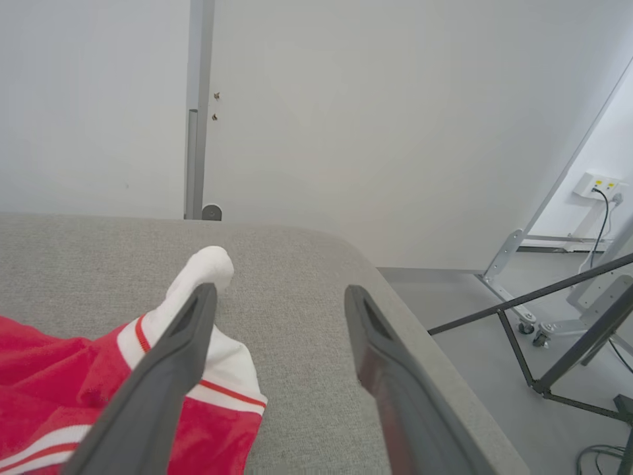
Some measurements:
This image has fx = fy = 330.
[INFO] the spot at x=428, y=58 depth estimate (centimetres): 67.2
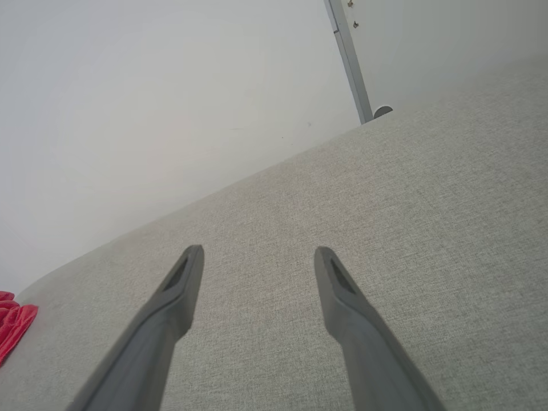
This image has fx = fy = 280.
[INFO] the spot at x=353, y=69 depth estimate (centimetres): 57.2
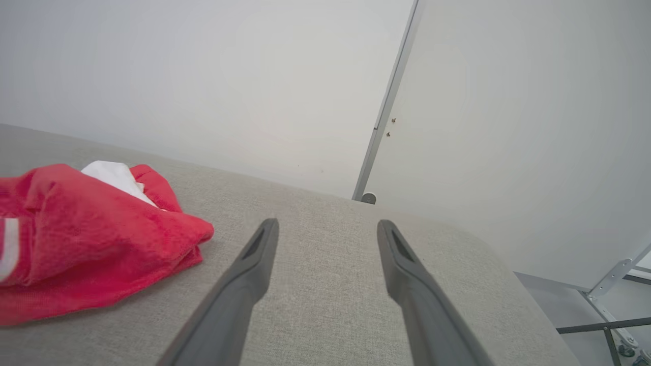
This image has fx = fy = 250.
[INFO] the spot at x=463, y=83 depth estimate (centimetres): 59.3
